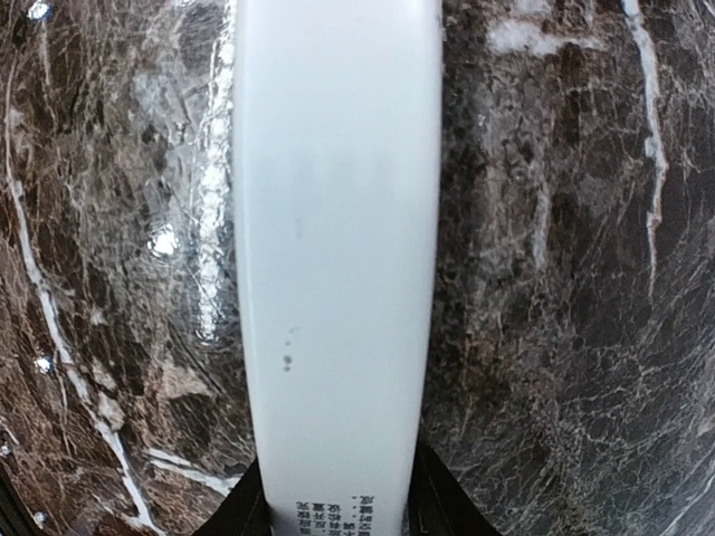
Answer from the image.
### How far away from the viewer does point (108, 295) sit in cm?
About 8.8 cm

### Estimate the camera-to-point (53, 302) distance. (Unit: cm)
About 9.1 cm

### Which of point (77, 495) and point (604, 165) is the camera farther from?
Point (77, 495)

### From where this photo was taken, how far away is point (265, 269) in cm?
About 5.4 cm

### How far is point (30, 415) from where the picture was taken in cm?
About 10.8 cm

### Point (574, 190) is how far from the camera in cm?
About 7.1 cm

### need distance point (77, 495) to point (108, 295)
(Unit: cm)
About 11.5 cm

